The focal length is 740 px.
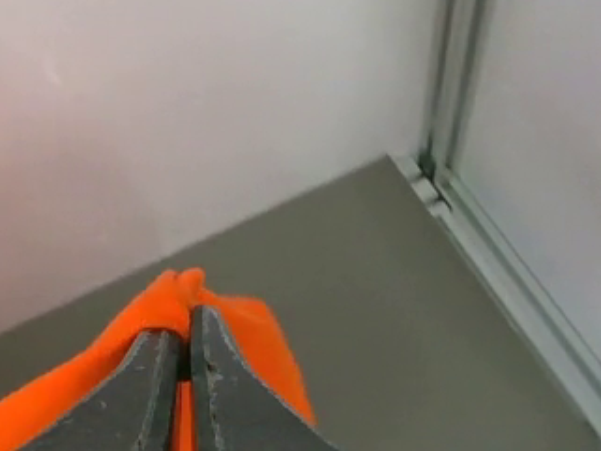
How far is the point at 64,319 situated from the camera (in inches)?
25.42

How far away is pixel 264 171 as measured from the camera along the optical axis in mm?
643

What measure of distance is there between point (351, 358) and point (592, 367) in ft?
0.676

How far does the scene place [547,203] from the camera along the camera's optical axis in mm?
618

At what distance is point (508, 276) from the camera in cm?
69.1

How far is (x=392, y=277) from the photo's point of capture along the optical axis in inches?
25.71

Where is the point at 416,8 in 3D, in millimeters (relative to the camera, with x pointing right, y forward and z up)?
(87, 570, 165)

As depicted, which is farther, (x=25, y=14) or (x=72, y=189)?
(x=72, y=189)

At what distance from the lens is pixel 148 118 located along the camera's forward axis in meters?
0.520

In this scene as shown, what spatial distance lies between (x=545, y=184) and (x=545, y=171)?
1.3 cm

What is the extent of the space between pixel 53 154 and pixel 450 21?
316mm

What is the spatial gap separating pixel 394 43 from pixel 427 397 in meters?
0.281

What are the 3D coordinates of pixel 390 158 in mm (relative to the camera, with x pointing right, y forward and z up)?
(84, 716, 64)

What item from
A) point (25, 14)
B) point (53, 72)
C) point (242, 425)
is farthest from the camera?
point (53, 72)

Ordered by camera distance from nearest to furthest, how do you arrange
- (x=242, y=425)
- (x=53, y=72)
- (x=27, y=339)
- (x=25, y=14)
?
(x=242, y=425)
(x=25, y=14)
(x=53, y=72)
(x=27, y=339)

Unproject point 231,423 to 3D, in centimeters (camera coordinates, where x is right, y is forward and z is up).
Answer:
(-0.8, 8.6, -2.3)

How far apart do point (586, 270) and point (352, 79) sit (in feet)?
0.780

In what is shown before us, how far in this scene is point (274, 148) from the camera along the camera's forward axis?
0.624 meters

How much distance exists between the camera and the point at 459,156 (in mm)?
718

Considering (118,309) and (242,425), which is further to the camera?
(118,309)

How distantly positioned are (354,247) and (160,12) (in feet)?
0.982

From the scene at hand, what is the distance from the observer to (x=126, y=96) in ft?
1.616

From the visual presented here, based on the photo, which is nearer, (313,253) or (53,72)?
(53,72)
